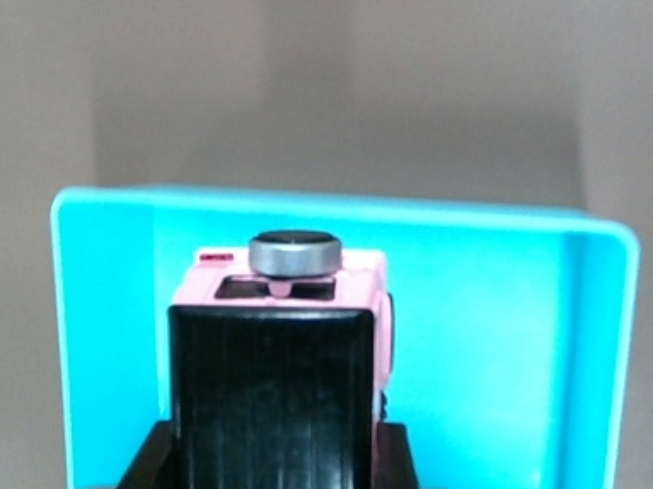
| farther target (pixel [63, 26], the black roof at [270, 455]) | pixel [63, 26] |
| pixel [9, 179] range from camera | 50.0 centimetres |
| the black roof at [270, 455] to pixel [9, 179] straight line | 44.0 centimetres |
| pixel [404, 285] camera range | 44.0 centimetres |
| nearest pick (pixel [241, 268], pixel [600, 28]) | pixel [241, 268] |
